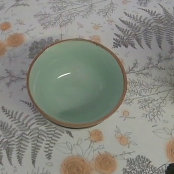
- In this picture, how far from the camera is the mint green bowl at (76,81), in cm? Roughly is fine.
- Approx. 35 centimetres
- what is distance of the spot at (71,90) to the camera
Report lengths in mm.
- Approx. 350 millimetres
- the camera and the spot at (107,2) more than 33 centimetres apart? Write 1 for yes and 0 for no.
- 1
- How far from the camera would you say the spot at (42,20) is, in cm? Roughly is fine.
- Approx. 46 centimetres
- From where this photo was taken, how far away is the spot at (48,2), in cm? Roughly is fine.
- Approx. 48 centimetres
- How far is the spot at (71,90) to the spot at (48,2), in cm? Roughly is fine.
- Approx. 22 centimetres
